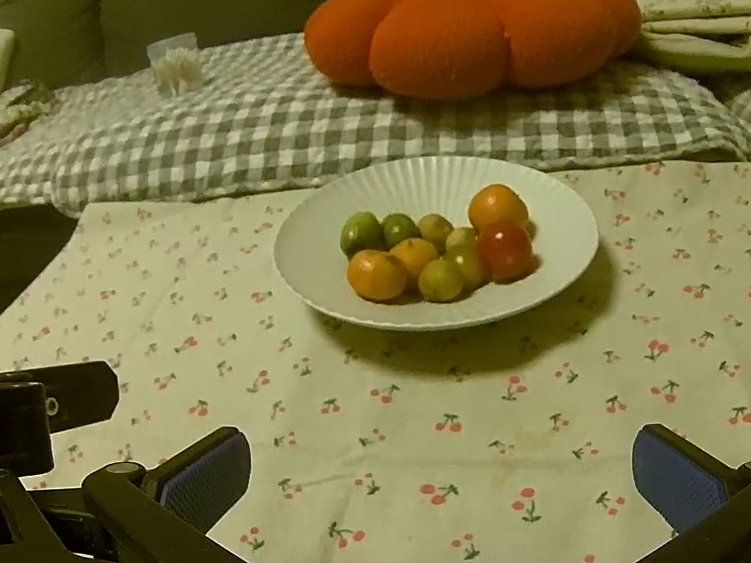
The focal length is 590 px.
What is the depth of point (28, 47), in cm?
98.6
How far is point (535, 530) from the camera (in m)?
0.240
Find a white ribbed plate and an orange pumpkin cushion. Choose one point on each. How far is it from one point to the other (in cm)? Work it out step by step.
White ribbed plate: at (417, 185), depth ≈ 45.7 cm
Orange pumpkin cushion: at (448, 32), depth ≈ 48.6 cm
Difference in the image plane ≈ 14.7 cm
Depth difference = 48.6 − 45.7 = 2.9 cm
Total distance = √(difference in the image plane² + depth difference²) = √(14.7² + 2.9²) = 15.0 cm
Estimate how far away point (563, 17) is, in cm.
48.9
